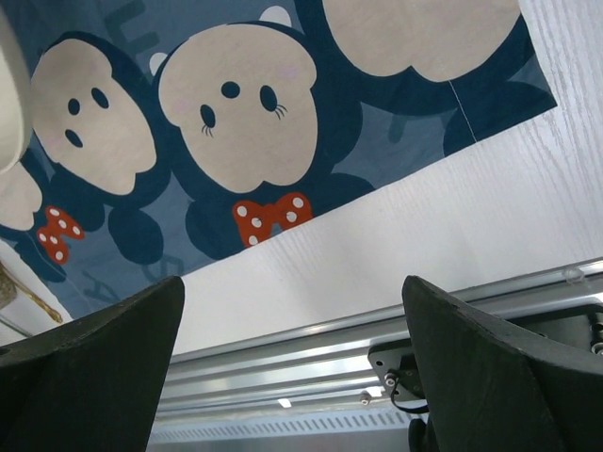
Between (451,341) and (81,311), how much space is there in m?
0.519

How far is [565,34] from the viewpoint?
0.211 metres

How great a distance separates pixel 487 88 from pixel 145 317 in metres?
0.236

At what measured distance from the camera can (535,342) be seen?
0.271 ft

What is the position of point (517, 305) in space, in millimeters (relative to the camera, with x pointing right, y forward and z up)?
(177, 300, -63)

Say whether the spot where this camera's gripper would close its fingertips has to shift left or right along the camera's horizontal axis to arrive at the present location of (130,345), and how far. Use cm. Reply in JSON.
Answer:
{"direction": "left", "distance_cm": 4.3}

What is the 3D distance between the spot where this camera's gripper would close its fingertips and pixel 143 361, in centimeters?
6.2

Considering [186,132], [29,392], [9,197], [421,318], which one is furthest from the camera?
[9,197]

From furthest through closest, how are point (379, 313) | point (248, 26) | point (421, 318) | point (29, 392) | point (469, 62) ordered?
point (379, 313), point (248, 26), point (469, 62), point (421, 318), point (29, 392)

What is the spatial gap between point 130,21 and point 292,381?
388mm

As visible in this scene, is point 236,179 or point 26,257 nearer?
point 236,179

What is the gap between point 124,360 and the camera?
0.098 metres

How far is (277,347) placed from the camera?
1.350ft

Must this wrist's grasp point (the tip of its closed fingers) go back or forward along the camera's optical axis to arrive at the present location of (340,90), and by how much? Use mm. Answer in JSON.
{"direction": "forward", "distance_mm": 112}

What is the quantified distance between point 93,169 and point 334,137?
0.248 m

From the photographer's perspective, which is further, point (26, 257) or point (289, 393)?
point (26, 257)

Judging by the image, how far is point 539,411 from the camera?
0.066m

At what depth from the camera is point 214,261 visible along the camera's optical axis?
37.5 cm

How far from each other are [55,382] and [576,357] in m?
0.101

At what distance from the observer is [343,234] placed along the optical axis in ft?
1.044

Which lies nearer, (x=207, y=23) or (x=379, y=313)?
(x=207, y=23)

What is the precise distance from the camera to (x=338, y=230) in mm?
317

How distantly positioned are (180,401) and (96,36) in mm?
462

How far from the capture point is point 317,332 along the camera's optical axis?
384 millimetres

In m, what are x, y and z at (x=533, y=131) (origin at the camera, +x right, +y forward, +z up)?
(0.152, 0.239, 0.064)

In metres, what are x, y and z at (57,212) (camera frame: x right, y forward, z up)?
(-0.274, 0.411, 0.019)

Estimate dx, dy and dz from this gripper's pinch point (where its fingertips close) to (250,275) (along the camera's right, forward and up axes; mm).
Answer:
(-48, 223, -26)
